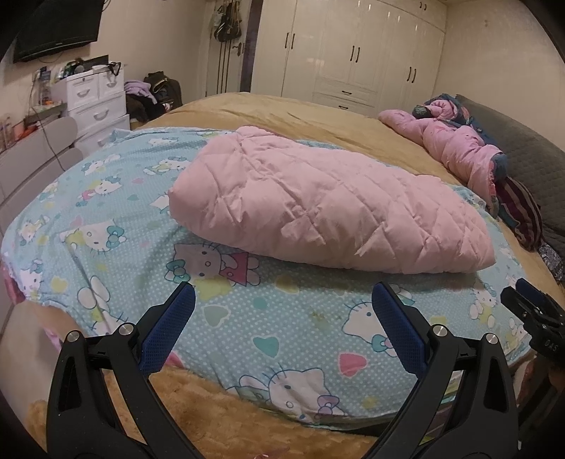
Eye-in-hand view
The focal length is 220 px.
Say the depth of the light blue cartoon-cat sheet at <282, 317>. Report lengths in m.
About 0.234 metres from the camera.
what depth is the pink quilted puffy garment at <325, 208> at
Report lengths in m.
I'd say 0.252 metres.
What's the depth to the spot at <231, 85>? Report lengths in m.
2.580 metres, roughly.
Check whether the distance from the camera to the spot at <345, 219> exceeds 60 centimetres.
No
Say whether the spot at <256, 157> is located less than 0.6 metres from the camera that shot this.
Yes
